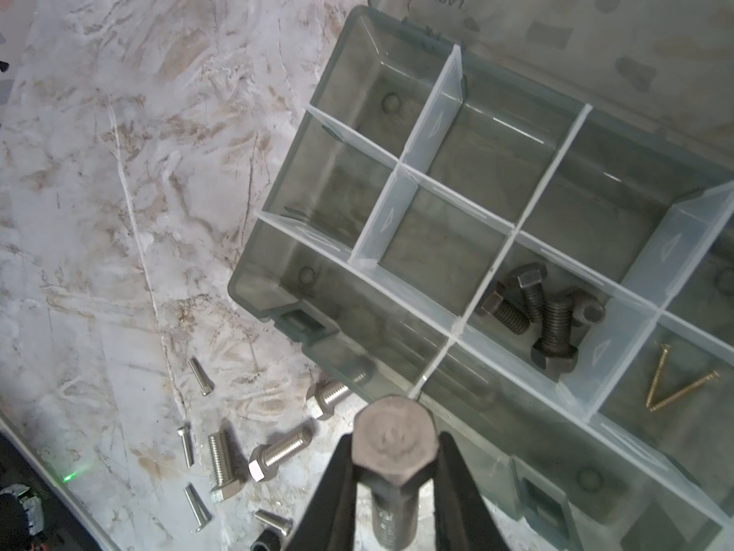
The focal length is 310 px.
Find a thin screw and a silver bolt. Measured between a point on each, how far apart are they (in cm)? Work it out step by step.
Thin screw: at (713, 375), depth ≈ 17.8 cm
Silver bolt: at (205, 383), depth ≈ 28.4 cm
Offset across the image ≈ 36.0 cm
Depth offset = 28.4 - 17.8 = 10.6 cm
Total distance = √(offset across the image² + depth offset²) = √(36.0² + 10.6²) = 37.5 cm
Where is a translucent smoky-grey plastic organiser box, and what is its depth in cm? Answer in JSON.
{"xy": [450, 175], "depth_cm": 21.8}
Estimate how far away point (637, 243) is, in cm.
18.9
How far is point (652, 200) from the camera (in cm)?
18.7
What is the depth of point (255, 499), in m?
0.27
